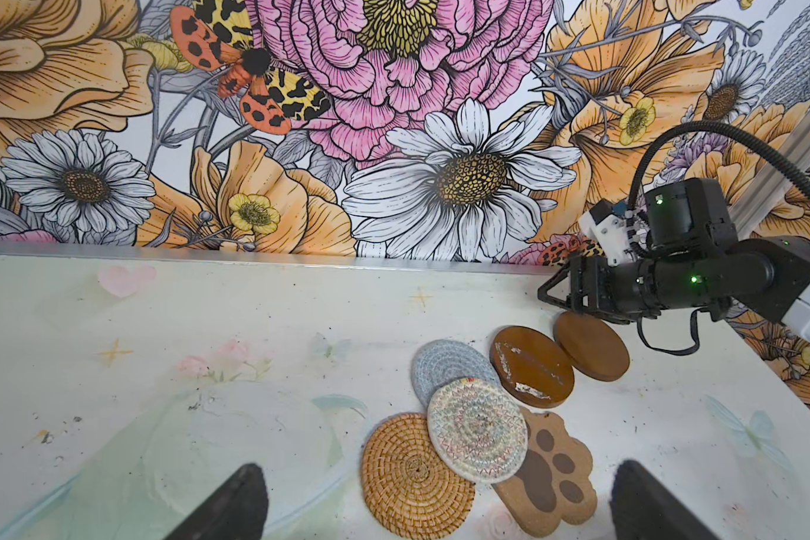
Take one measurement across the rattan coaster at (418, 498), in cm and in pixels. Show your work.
Physical size ≈ 7.6 cm
Edges: (370, 511), (441, 460)
Size in pixels = sqrt((441 - 370)^2 + (511 - 460)^2) = 87 px
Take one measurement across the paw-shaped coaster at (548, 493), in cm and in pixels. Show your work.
Physical size ≈ 11.0 cm
Edges: (530, 535), (568, 434)
Size in pixels = sqrt((568 - 530)^2 + (535 - 434)^2) = 108 px
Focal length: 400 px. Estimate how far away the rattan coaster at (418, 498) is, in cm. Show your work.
Distance from the camera = focal length * physical size / size in pixels = 400 * 7.6 / 87 = 34.9 cm
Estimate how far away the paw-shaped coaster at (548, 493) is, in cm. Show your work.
Distance from the camera = focal length * physical size / size in pixels = 400 * 11.0 / 108 = 40.7 cm
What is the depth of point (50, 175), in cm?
42.1
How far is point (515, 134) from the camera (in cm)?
53.6
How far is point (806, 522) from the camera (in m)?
0.45
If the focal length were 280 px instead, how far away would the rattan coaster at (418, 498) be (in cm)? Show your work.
Distance from the camera = focal length * physical size / size in pixels = 280 * 7.6 / 87 = 24.5 cm
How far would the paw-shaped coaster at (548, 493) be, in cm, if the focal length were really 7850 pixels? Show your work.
Distance from the camera = focal length * physical size / size in pixels = 7850 * 11.0 / 108 = 799.5 cm
